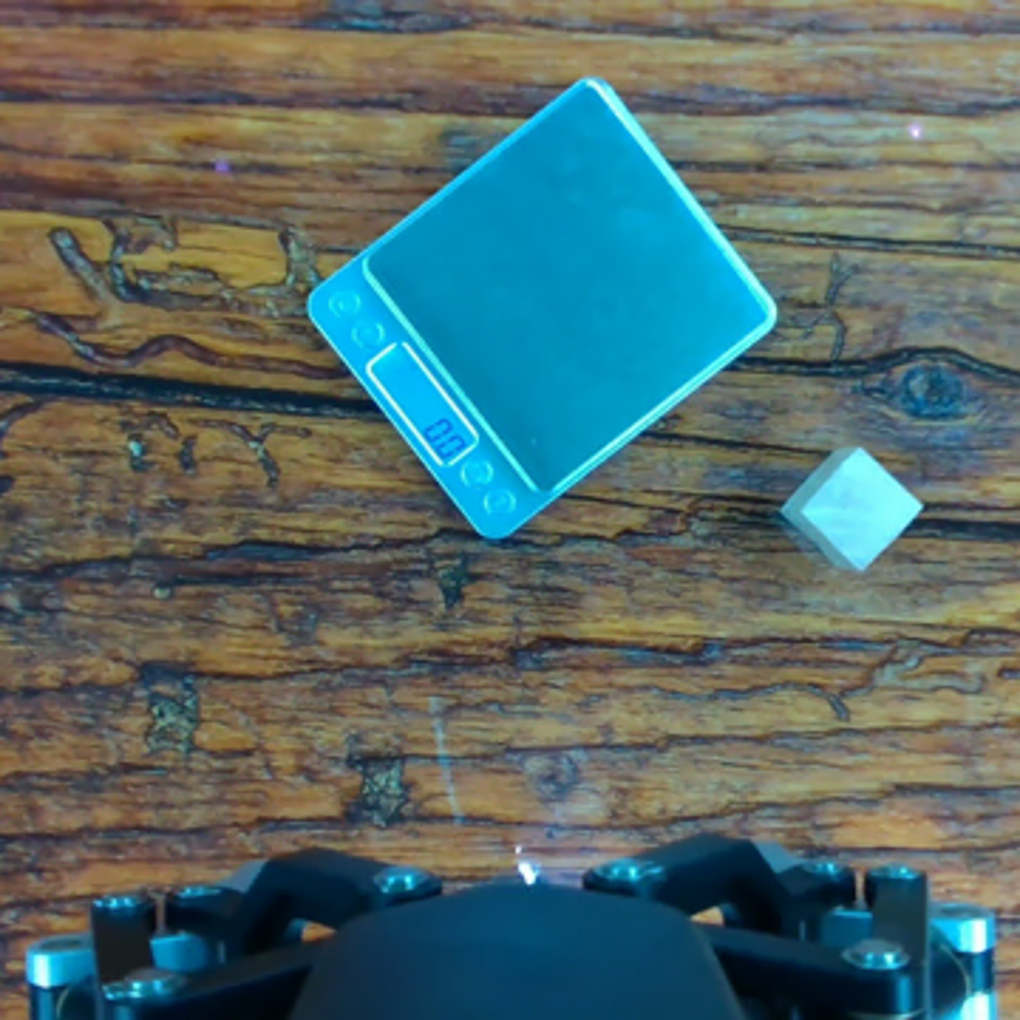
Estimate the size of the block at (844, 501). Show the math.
True span ≈ 3.4 cm
Edges: (814, 471), (888, 545)
Span in pixels = sqrt((888 - 814)^2 + (545 - 471)^2) = 105 px
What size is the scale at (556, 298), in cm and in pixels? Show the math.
True span ≈ 12.5 cm
Edges: (396, 424), (690, 193)
Span in pixels = sqrt((690 - 396)^2 + (424 - 193)^2) = 374 px
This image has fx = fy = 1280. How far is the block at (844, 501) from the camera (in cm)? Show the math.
Distance = focal length * true span / span in pixels = 1280 * 3.4 / 105 = 41.4 cm
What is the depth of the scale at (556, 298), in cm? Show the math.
Distance = focal length * true span / span in pixels = 1280 * 12.5 / 374 = 42.8 cm
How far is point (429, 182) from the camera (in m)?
0.439
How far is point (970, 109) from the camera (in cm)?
44.2
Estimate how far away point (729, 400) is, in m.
0.442
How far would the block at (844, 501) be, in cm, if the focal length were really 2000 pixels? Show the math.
Distance = focal length * true span / span in pixels = 2000 * 3.4 / 105 = 64.8 cm
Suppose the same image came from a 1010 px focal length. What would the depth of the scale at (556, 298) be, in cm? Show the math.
Distance = focal length * true span / span in pixels = 1010 * 12.5 / 374 = 33.8 cm
